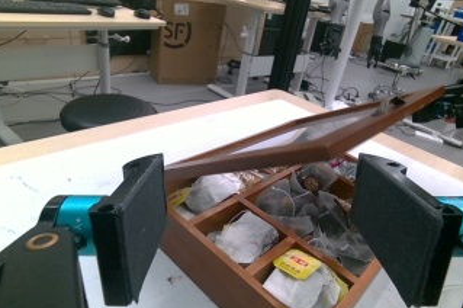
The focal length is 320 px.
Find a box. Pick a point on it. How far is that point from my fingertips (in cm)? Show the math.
Where the fingertips would meet: pixel (259, 193), depth: about 11.4 cm
Box: pixel (183, 60), depth: about 268.4 cm
Forward = object depth - fingertip depth = 268.4 - 11.4 = 257.0 cm
Right of the fingertips: about -42.6 cm
Down from the fingertips: about -96.7 cm
Total distance = sqrt(forward^2 + right^2 + down^2) = sqrt(257.0^2 + (-42.6)^2 + (-96.7)^2) = 277.9 cm
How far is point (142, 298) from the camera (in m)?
0.251
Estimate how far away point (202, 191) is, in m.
0.299
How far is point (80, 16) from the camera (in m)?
1.306
